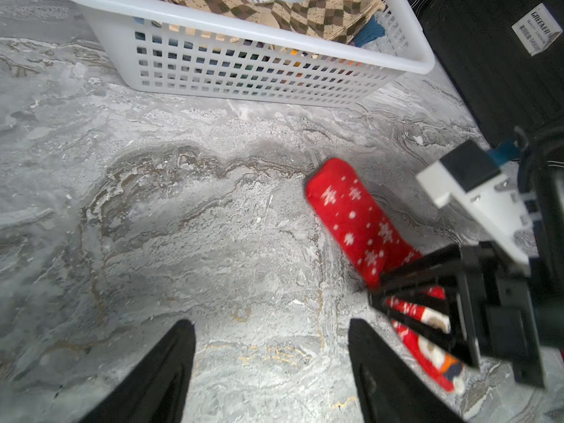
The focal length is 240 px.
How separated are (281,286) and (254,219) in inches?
2.47

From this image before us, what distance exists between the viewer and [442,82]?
0.499 meters

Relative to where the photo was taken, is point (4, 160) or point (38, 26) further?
point (38, 26)

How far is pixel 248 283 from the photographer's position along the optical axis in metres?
0.205

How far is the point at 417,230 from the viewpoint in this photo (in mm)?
314

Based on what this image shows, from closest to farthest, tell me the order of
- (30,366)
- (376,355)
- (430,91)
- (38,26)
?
(376,355), (30,366), (38,26), (430,91)

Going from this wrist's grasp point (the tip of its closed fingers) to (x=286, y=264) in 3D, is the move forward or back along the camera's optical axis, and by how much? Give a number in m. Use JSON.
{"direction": "forward", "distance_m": 0.128}

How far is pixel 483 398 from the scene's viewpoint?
267 mm

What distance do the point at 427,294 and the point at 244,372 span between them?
166 mm

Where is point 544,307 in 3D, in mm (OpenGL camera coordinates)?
(164, -56, -157)

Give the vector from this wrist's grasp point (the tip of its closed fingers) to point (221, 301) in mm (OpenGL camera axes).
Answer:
(-46, -21, -94)

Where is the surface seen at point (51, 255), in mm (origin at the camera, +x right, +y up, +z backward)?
(-158, -28, -157)

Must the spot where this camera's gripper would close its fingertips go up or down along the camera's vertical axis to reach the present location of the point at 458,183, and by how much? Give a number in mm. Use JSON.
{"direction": "up", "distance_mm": 65}

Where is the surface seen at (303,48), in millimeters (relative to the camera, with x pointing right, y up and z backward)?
(16, 116, -175)

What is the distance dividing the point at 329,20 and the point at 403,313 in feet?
1.045

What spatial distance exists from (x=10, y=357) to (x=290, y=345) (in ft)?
0.592

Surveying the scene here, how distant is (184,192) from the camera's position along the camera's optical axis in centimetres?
20.8

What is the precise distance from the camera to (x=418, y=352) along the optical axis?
24.0 cm

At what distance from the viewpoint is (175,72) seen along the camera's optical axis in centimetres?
19.4

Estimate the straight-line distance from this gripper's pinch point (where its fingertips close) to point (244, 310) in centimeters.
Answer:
10.7

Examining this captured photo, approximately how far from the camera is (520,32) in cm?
40.2

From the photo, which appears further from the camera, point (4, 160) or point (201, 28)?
point (4, 160)

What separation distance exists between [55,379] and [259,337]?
0.129m

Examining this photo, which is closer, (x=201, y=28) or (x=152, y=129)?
(x=201, y=28)

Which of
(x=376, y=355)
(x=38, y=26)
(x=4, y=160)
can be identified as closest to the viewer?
(x=376, y=355)

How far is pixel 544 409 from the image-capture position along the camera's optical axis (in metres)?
0.298

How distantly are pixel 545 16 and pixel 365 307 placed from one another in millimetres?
522
